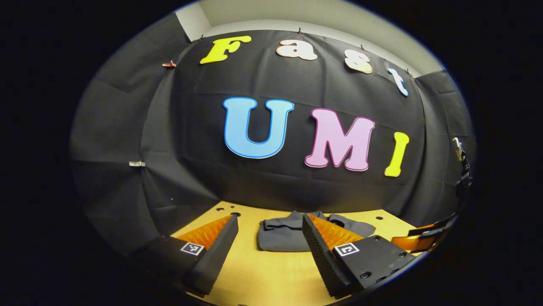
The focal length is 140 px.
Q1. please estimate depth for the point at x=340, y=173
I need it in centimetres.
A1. 62.5 centimetres

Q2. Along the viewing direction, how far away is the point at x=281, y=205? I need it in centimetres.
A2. 70.7 centimetres

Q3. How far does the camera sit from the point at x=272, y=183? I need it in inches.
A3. 26.5 inches

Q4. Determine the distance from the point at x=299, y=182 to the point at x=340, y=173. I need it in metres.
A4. 0.222 metres

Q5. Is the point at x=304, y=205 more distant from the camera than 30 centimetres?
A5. Yes

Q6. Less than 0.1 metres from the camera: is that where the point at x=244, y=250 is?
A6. No

